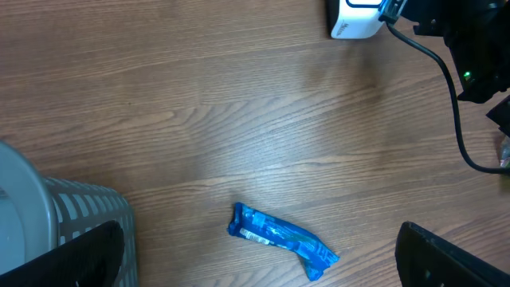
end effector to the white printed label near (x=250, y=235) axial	228 mm
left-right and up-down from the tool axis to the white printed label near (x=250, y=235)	9 mm to the left, then 232 mm down
